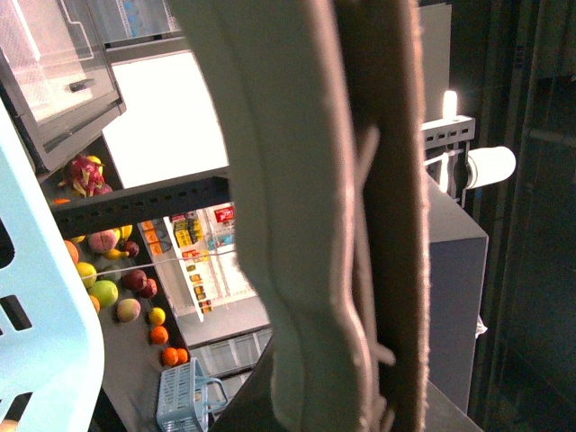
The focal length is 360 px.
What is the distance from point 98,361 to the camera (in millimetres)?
220

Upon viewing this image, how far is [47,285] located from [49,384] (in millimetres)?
57

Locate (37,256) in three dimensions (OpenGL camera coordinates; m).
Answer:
(-0.139, -0.021, -0.197)

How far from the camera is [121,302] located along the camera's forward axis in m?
1.24

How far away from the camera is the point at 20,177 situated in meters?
0.18

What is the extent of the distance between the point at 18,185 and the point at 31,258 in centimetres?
4.1

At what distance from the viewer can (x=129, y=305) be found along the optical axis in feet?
4.08

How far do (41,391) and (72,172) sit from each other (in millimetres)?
995

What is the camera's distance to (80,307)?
0.21m

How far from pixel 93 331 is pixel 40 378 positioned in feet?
0.12

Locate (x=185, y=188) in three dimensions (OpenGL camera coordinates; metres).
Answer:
(-0.176, 0.054, -0.622)

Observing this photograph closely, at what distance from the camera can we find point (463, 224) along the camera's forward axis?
273 mm

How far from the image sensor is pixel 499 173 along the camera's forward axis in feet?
2.46

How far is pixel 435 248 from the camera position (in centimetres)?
25.6

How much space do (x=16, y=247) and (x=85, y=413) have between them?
0.10 metres

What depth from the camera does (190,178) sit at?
0.63 m

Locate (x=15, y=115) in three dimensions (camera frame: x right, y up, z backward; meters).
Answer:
(-0.465, 0.178, -0.608)
